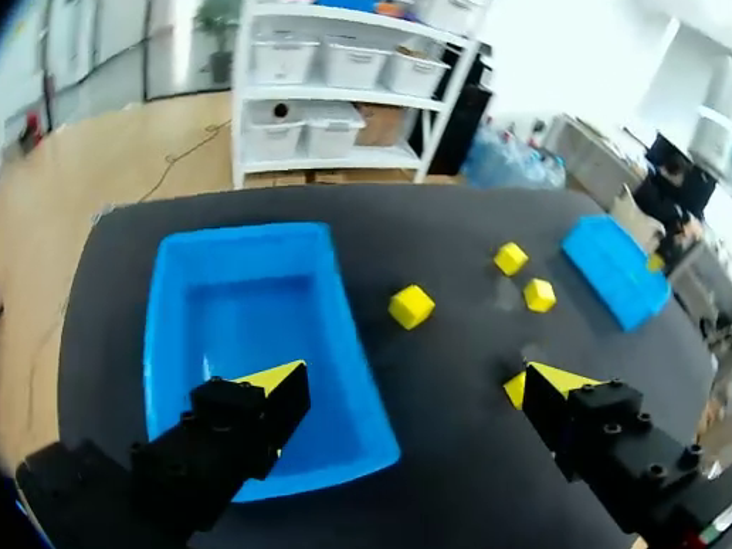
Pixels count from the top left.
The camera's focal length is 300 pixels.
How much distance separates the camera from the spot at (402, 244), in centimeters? 40.0 cm
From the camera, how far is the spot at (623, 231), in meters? 0.456 m
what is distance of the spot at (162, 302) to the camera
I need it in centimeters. 21.8 cm
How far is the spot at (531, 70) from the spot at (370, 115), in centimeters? 151.5 cm
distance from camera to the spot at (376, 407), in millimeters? 195 mm
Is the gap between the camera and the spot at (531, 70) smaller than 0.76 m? no
